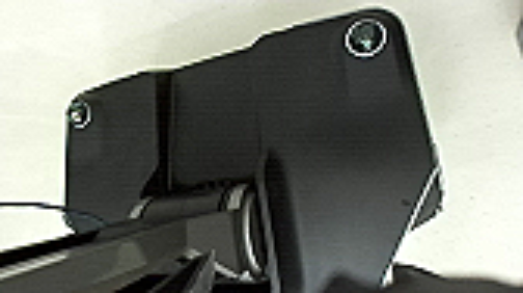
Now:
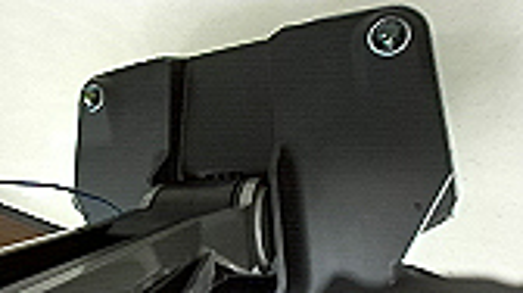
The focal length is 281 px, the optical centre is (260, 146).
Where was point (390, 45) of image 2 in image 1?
[368, 46]
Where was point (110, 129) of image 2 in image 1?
[98, 144]
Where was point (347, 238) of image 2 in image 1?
[337, 239]
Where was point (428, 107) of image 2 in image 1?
[408, 105]
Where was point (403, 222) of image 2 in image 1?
[391, 221]
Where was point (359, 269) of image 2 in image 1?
[352, 270]
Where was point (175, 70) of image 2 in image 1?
[161, 82]
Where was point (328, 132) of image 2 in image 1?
[313, 135]
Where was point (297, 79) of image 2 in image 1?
[280, 84]
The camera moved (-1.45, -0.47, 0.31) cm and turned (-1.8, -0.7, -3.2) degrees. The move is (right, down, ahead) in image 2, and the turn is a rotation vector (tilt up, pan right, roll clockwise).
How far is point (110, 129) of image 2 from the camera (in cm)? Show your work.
In image 1: (98, 144)
Lens distortion: small
Corrected for the turn = (98, 144) rotated by (1.8, 0.7, 3.2) degrees = (103, 126)
Shift in x = 103 - 110 = -7 px, too small to triangulate
Estimated depth ≈ 53.5 cm
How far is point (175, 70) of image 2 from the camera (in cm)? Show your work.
In image 1: (161, 82)
Lens distortion: small
Corrected for the turn = (161, 82) rotated by (1.8, 0.7, 3.2) degrees = (168, 68)
Shift in x = 168 - 175 = -7 px, too small to triangulate
Estimated depth ≈ 52.1 cm
